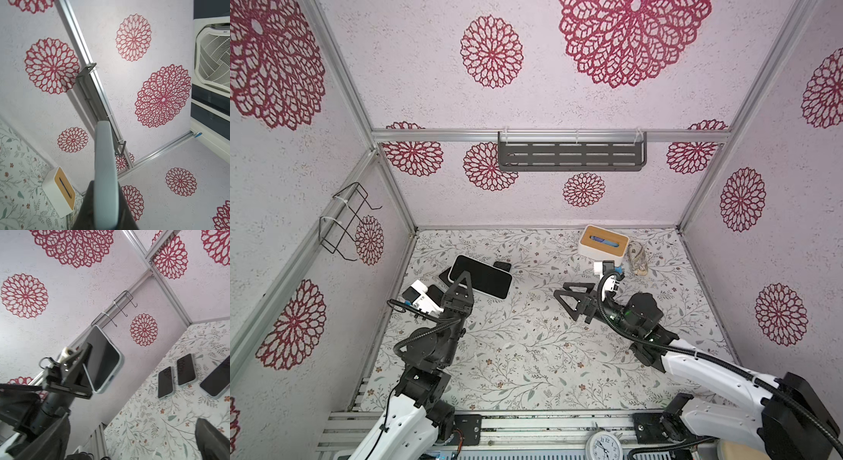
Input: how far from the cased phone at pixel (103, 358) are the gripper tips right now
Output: 159 millimetres
